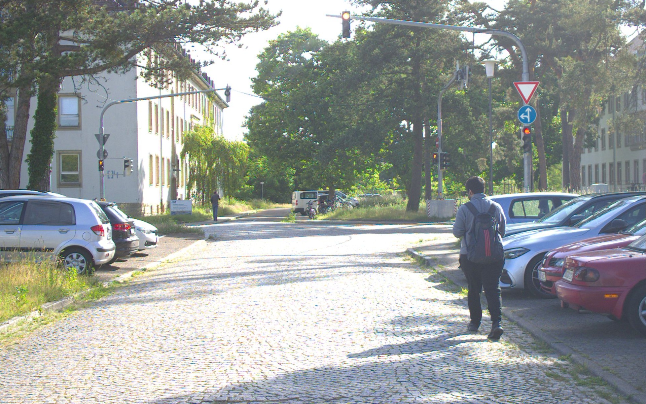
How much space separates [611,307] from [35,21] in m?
30.5

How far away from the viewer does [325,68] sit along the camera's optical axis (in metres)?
78.7

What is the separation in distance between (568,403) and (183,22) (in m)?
30.7

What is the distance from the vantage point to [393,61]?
208 feet

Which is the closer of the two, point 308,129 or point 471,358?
point 471,358

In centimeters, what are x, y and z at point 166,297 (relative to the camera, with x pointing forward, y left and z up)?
(1701, 227, -146)

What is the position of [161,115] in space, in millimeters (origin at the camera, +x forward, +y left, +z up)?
(75775, 10493, 5358)

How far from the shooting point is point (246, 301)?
1603 centimetres

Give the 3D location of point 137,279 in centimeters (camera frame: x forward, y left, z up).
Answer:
(2139, 340, -151)

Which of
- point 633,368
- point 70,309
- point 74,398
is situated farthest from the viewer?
point 70,309

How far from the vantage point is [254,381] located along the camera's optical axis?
30.1ft

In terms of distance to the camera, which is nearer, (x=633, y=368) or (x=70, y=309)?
(x=633, y=368)

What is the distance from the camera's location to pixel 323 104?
7570 centimetres

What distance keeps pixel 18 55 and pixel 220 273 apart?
80.0 ft

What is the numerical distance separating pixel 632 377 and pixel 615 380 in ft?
1.00

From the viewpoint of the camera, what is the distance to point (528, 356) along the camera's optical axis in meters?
11.2

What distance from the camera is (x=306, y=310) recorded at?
1458 centimetres

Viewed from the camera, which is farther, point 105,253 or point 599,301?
point 105,253

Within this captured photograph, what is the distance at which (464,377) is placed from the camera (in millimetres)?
9692

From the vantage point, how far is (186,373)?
382 inches

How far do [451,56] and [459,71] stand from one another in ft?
3.50

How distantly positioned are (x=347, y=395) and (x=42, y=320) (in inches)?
276

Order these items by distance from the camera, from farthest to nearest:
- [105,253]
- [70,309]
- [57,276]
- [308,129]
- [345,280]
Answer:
[308,129] > [105,253] > [345,280] > [57,276] > [70,309]
